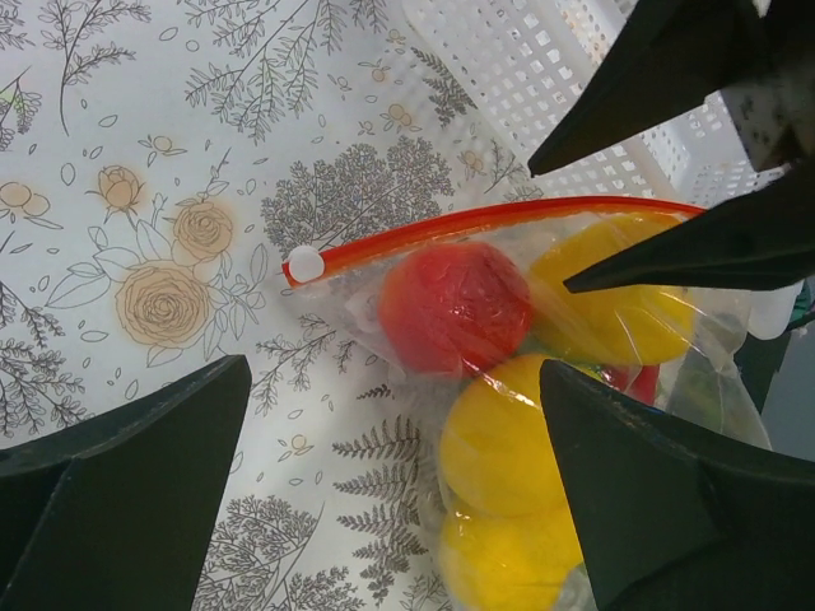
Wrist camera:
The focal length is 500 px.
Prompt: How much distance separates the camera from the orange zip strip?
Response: The orange zip strip sits 9.3 inches from the camera.

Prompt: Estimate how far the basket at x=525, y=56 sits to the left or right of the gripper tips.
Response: To line the gripper up with the basket, it needs to move 2.8 inches right.

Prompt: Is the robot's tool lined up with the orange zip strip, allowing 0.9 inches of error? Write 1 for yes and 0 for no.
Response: 0

